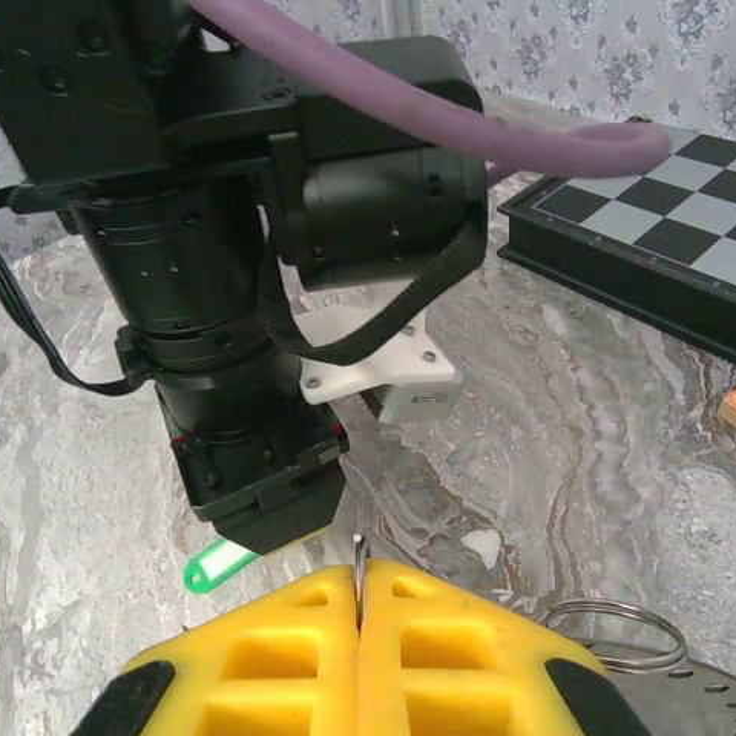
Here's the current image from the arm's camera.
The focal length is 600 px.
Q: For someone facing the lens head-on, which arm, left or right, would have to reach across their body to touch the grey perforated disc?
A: right
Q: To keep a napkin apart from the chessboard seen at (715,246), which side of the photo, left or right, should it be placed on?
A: left
